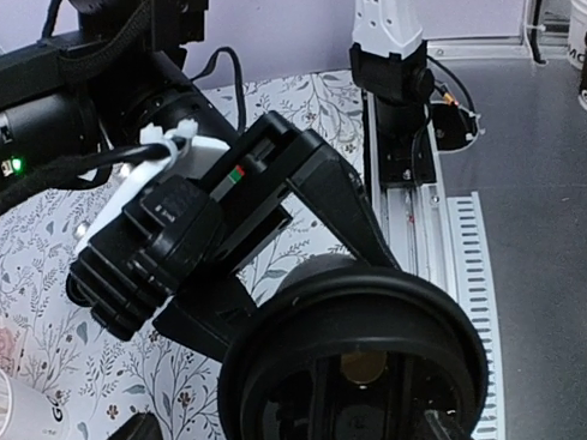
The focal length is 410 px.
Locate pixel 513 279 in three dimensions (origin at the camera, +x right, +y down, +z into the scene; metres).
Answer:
(0.231, 0.062, 0.385)

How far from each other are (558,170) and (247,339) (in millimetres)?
485

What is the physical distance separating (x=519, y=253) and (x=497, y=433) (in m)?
0.192

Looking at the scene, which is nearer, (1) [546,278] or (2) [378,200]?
(1) [546,278]

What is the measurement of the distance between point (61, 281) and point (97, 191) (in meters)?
0.163

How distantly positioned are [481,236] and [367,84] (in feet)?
0.695

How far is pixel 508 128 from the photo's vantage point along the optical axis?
0.493 meters

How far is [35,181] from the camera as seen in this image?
113 mm

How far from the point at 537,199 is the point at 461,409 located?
410 mm

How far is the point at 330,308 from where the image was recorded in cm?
11.2

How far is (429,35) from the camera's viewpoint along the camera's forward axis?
0.633 meters

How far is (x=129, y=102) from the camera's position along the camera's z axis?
0.612ft

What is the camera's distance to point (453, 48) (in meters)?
0.608

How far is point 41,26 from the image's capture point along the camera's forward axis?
2.083 ft

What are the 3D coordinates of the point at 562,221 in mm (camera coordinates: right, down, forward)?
(311, 0, 404)

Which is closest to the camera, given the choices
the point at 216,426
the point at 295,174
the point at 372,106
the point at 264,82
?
the point at 295,174

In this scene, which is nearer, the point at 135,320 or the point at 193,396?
the point at 135,320

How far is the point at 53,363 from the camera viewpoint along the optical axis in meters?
0.456

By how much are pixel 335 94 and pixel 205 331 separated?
50.6 centimetres

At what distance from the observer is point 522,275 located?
0.384 m

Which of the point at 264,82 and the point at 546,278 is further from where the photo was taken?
the point at 264,82

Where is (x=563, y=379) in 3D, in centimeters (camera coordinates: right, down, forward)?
(26.1, 15.2, 31.5)

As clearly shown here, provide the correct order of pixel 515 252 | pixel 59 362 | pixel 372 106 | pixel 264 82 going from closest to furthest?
pixel 515 252, pixel 59 362, pixel 372 106, pixel 264 82
